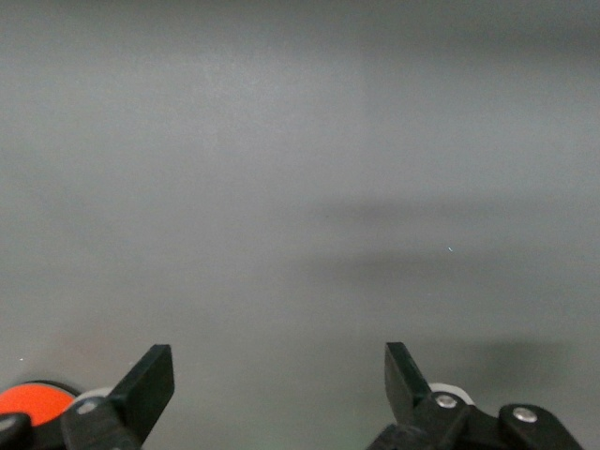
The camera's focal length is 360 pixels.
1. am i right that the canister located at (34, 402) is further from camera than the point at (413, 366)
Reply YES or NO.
YES
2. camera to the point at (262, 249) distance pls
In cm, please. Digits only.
54.7
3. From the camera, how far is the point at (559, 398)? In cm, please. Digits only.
60.0
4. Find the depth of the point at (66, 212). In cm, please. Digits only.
53.9
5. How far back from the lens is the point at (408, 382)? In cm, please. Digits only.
11.8
